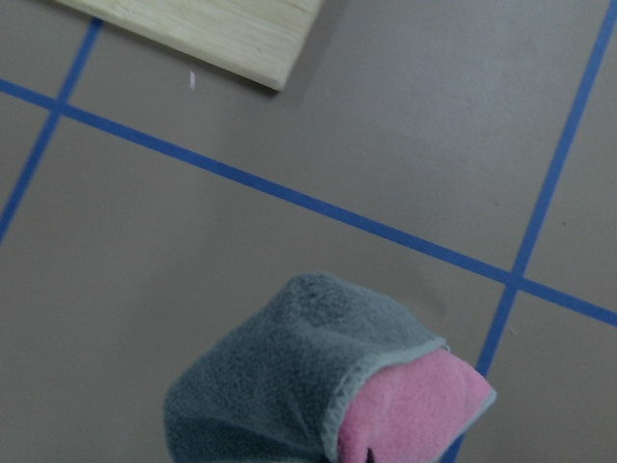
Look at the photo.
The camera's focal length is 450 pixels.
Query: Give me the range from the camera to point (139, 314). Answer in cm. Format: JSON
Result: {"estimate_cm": 34.8}
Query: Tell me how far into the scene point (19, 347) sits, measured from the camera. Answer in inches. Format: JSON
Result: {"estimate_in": 13.7}
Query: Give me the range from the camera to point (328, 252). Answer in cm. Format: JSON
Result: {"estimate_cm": 35.0}
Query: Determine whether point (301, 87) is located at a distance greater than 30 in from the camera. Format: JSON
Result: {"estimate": false}
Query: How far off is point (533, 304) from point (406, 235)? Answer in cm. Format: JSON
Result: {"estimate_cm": 11.1}
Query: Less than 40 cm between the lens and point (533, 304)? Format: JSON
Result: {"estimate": true}
